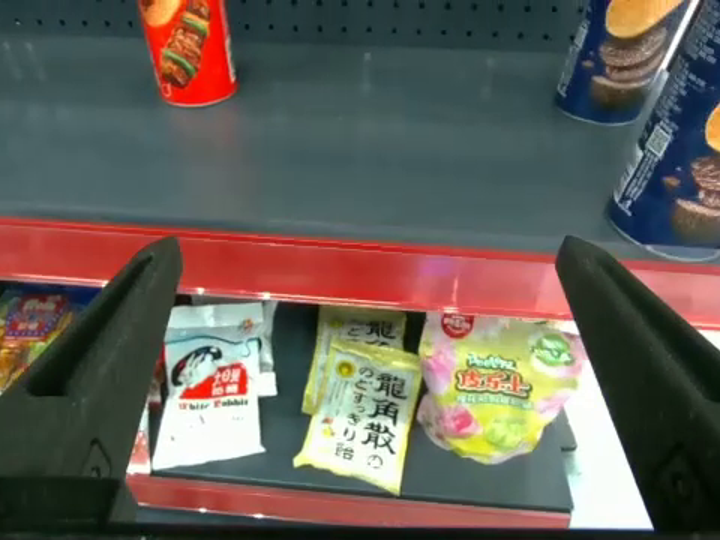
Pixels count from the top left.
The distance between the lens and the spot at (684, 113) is 0.248 m.
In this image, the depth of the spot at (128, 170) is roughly 0.330 m.
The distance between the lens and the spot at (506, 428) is 0.593 m.
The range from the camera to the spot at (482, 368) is 0.558 m.
